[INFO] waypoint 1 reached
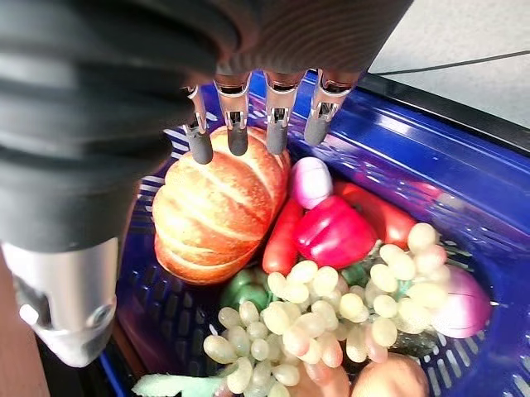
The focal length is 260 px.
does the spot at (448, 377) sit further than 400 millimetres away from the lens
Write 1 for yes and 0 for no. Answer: 0
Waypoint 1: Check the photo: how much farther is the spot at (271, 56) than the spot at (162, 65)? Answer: 30 millimetres
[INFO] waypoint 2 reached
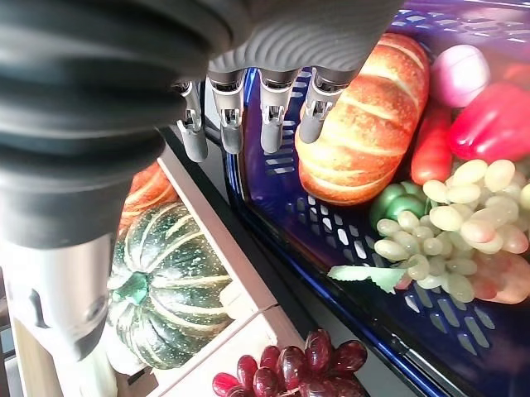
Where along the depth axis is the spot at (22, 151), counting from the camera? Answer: 41 millimetres
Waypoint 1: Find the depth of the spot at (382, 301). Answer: 245 millimetres
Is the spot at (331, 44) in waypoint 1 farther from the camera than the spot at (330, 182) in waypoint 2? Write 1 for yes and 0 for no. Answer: 0
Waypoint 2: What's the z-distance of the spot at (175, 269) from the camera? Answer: 304 millimetres
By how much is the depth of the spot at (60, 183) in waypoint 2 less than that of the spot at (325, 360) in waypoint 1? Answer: 183 millimetres
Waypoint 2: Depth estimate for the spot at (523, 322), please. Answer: 258 millimetres
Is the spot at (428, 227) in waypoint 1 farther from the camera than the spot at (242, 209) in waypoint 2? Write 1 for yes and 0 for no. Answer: 0
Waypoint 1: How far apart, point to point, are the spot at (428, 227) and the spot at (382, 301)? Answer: 83 millimetres
